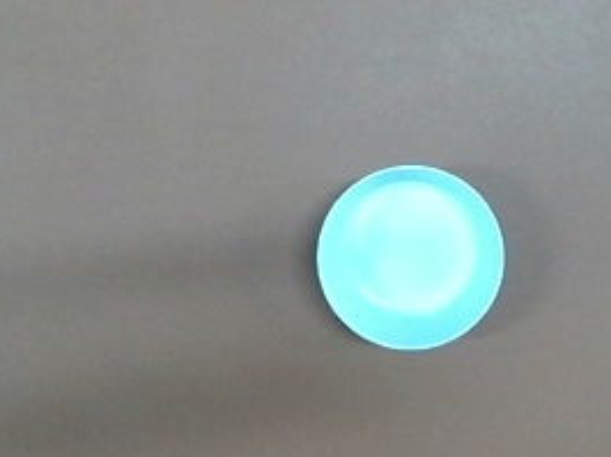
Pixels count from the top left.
Before I pick it up, is the light blue bowl at pixel (410, 256) wider than 3 inches?

yes

